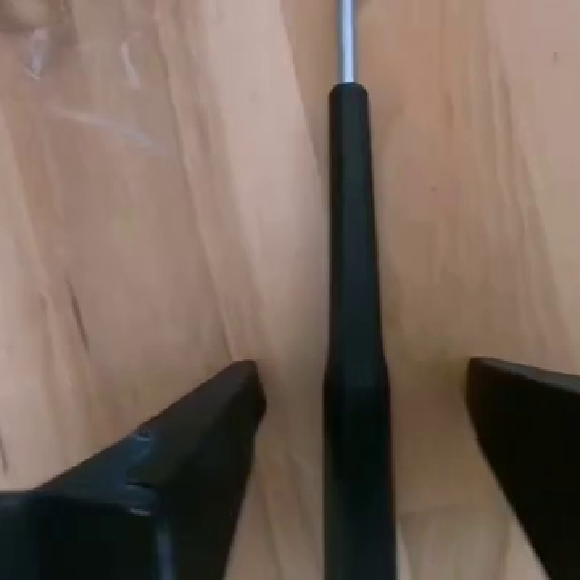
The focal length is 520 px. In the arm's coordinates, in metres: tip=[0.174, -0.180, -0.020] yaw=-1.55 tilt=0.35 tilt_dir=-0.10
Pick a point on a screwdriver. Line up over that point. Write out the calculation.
Screwdriver: pixel (358, 416)
Spot straight below the gripper: (362, 386)
Gap right in the picture ≈ -0.003 m
Gap up in the picture ≈ -0.003 m
Picture right, in the arm's axes = (cos(yaw), sin(yaw)) = (cos(-1.55), sin(-1.55)) = (0.021, -1.000)
Picture up, in the arm's axes = (-sin(yaw), cos(yaw)) = (1.000, 0.021)
Move = gap right × picture right + gap up × picture up = -0.003 × (0.021, -1.000) + (-0.003) × (1.000, 0.021) = (-0.003, 0.003) m
New position = tip + move = (0.174, -0.180) + (-0.003, 0.003) = (0.171, -0.177) m
Length of the move = √((-0.003)² + 0.003²) = 0.004 m
Lined up already (within 0.02 m)? 0.004 < 0.02, so yes
